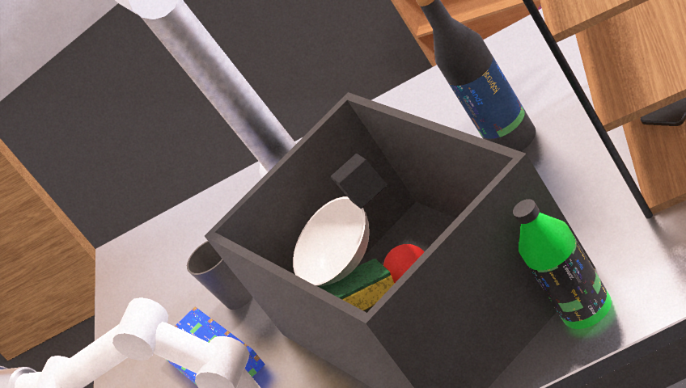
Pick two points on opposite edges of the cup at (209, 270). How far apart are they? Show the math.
Real size ~ 11.0 cm
Opposite edges: (194, 251), (239, 307)
Size in pixels = sqrt((239 - 194)**2 + (307 - 251)**2) = 72 px
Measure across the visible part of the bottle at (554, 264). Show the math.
Real size ~ 6.8 cm
Opposite edges: (535, 276), (581, 248)
Size in pixels = sqrt((581 - 535)**2 + (276 - 248)**2) = 54 px
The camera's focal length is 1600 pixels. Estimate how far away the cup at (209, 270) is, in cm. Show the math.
Depth = focal length * real size / size in pixels = 1600 * 11.0 / 72 = 244.4 cm
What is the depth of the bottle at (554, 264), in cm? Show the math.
Depth = focal length * real size / size in pixels = 1600 * 6.8 / 54 = 201.5 cm
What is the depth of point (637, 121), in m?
2.29
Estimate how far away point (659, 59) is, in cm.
210.0
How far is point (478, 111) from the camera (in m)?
2.35
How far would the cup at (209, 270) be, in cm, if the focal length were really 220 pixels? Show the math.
Depth = focal length * real size / size in pixels = 220 * 11.0 / 72 = 33.6 cm
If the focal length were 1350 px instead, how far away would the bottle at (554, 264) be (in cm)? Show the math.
Depth = focal length * real size / size in pixels = 1350 * 6.8 / 54 = 170.0 cm
